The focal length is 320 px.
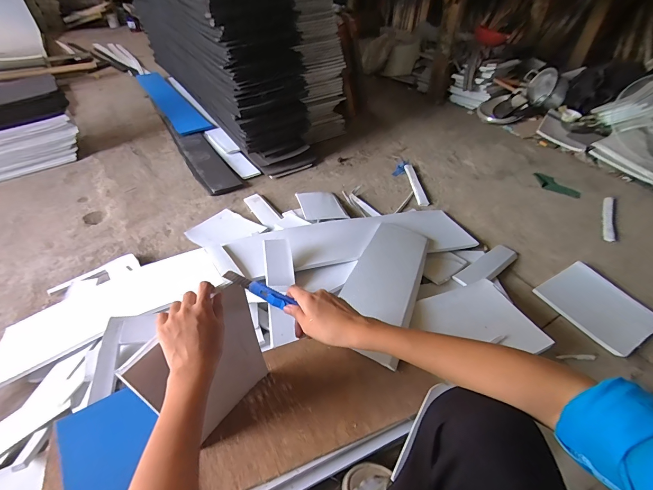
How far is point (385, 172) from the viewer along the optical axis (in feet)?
4.461

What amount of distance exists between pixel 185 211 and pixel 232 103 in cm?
42.7

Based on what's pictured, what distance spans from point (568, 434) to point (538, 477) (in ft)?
0.205

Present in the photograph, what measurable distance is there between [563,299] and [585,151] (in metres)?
0.981

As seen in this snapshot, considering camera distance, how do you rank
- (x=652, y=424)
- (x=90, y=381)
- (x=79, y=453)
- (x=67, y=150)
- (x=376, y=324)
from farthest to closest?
(x=67, y=150) → (x=90, y=381) → (x=79, y=453) → (x=376, y=324) → (x=652, y=424)

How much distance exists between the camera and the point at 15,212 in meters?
1.169

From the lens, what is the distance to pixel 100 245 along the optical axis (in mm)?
1046

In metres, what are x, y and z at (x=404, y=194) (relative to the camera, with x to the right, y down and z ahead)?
(0.305, -0.199, 1.242)

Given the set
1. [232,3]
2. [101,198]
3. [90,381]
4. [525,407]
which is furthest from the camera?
[101,198]

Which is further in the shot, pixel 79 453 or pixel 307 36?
pixel 307 36

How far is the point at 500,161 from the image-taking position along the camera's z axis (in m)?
1.457

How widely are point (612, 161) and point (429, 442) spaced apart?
1.798m

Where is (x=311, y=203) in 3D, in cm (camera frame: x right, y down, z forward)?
(-5.3, -15.2, 115.3)

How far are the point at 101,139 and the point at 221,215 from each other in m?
0.931

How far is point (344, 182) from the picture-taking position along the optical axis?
130.1 cm

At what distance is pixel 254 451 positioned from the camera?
556 mm

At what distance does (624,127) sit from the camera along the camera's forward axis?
4.917 feet

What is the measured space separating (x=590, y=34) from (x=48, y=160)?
117.57 inches

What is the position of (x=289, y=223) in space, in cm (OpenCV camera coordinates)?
(-12.7, -7.5, 107.4)

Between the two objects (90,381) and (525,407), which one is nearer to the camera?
(525,407)

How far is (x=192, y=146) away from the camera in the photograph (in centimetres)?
148.2

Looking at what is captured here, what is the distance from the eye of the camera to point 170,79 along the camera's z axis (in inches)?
81.05
